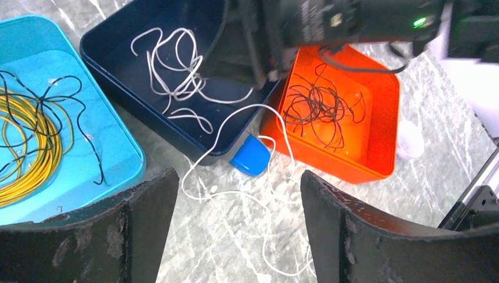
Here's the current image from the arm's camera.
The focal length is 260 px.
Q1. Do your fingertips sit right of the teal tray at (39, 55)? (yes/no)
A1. yes

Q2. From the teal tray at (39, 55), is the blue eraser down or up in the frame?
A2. down

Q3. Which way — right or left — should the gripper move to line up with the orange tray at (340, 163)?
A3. right

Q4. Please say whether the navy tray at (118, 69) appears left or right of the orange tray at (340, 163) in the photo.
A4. left

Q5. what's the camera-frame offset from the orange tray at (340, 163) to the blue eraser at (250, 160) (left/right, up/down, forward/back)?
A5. left: 11.7 centimeters; up: 0.5 centimeters; back: 1.6 centimeters

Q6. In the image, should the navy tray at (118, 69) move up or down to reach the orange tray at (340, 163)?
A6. down

